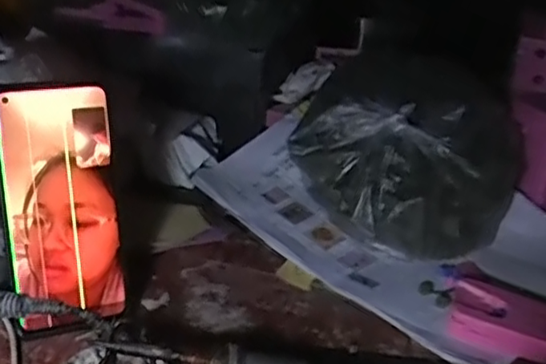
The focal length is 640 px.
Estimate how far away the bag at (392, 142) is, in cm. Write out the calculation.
Endpoints: (288, 151), (523, 151)
Physical size ~ 19.9 cm
Size in pixels = 523 - 288 = 235 px
Distance = focal length * physical size / size in pixels = 640 * 19.9 / 235 = 54.2 cm
